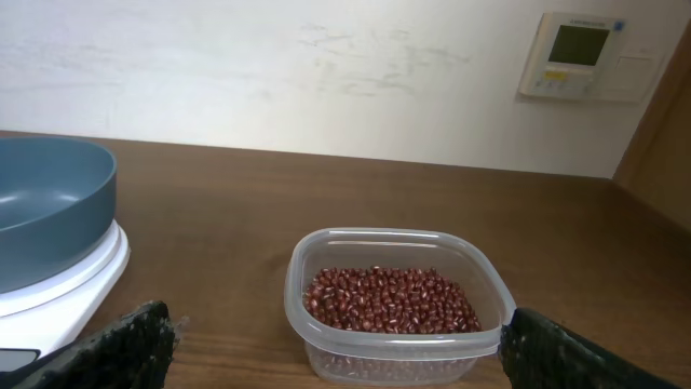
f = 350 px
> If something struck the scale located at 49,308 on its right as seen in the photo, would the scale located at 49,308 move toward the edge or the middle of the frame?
the edge
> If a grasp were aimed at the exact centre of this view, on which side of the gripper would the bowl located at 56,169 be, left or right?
left
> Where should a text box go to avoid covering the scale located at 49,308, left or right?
right
